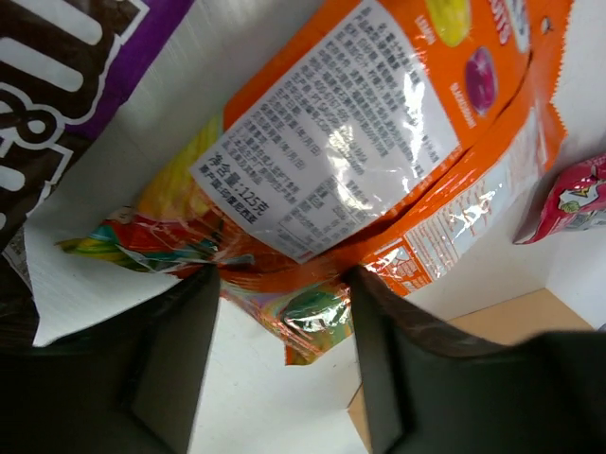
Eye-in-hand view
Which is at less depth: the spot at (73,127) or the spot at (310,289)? spot at (73,127)
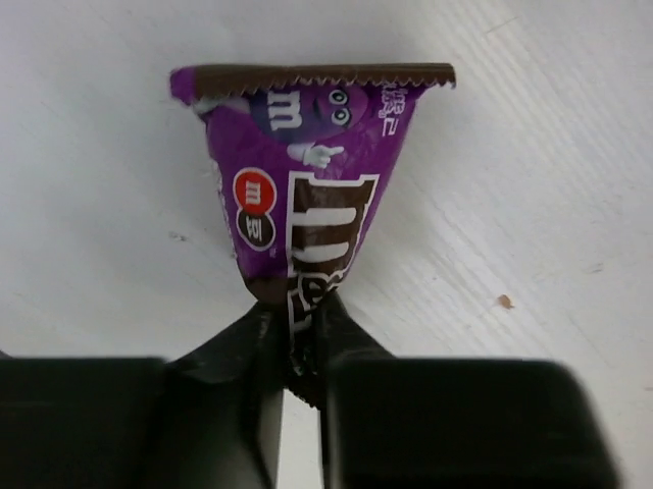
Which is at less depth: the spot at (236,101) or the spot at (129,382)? spot at (129,382)
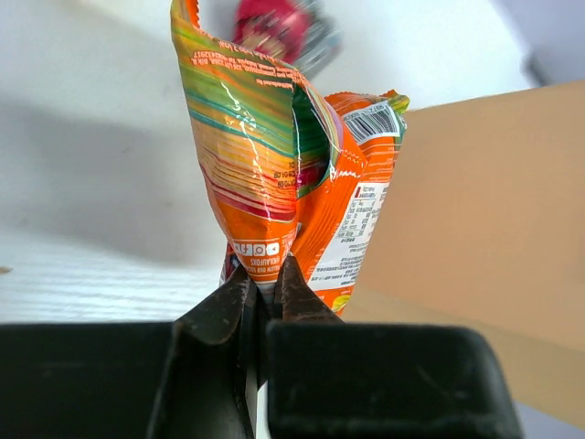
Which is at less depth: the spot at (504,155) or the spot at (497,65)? spot at (504,155)
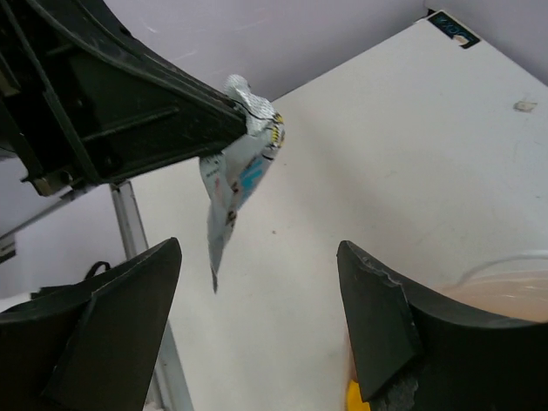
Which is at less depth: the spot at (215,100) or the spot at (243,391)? spot at (215,100)
